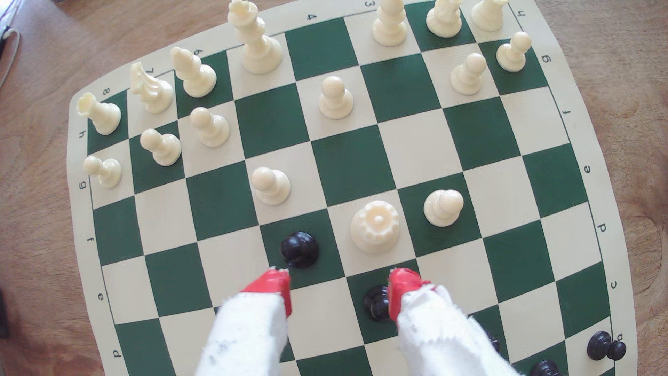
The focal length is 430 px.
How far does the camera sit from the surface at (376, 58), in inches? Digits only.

9.4

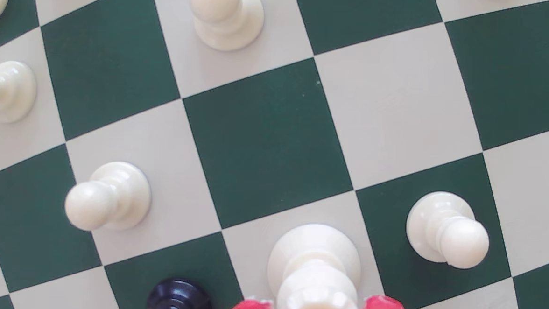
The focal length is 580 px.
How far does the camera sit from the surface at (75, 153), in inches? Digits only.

6.2

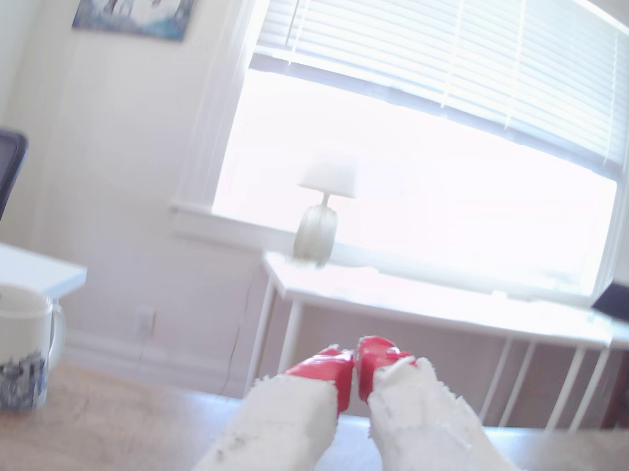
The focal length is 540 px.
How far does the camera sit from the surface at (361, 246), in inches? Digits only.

69.2

